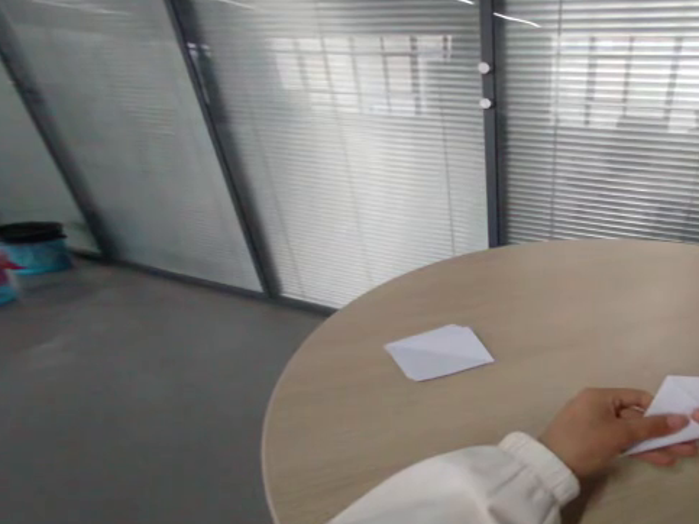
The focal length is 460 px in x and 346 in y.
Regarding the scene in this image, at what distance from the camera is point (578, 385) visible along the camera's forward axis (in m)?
0.423

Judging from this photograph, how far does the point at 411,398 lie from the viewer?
1.532 feet

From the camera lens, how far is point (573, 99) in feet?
22.775

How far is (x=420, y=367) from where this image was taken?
20.10 inches

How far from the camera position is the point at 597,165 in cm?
107.3

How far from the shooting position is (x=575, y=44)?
6351 mm

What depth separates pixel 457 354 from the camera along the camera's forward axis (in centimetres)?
51.8

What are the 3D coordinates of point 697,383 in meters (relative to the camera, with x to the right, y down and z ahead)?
(0.247, 0.128, 0.286)

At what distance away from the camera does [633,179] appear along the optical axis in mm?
1016

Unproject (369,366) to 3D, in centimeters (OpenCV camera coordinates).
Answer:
(2.0, 14.7, 53.7)

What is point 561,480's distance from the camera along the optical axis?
0.269 m

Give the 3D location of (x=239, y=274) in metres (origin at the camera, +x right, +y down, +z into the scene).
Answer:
(-0.469, 0.080, 2.722)
